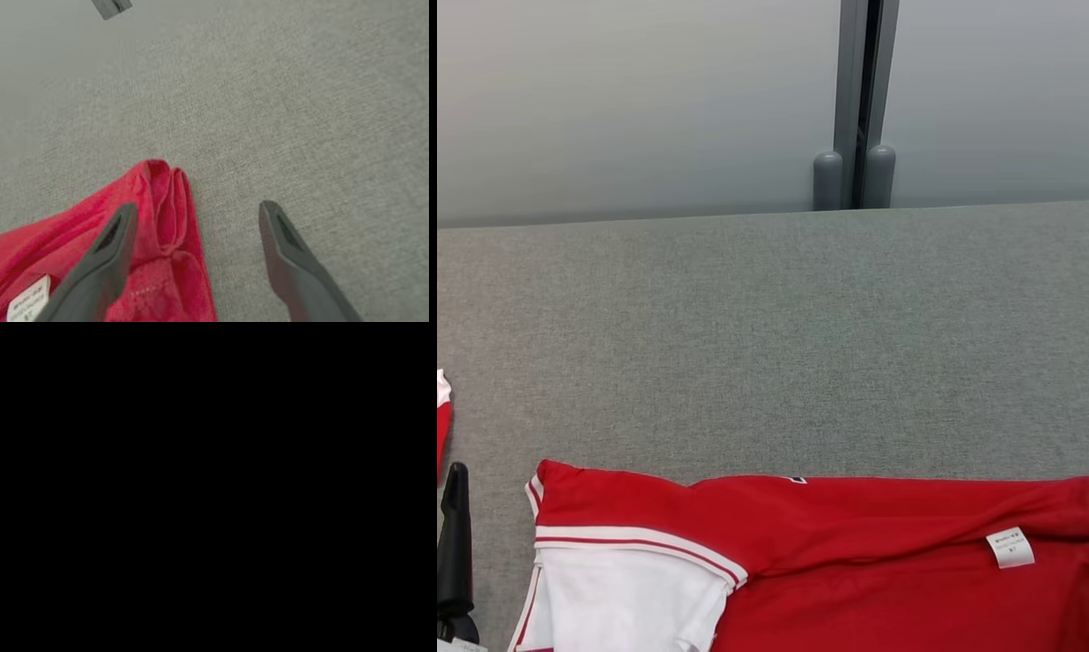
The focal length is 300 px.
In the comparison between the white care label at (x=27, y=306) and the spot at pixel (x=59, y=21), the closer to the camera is the white care label at (x=27, y=306).
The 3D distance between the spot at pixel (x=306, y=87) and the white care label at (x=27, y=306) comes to 174 mm.
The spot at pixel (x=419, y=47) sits 163 mm from the camera.
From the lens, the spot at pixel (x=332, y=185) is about 133 mm away.
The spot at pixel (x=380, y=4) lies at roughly 193 mm from the camera.
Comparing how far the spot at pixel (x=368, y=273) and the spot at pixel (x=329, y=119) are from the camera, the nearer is the spot at pixel (x=368, y=273).
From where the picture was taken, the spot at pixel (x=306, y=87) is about 170 mm away.
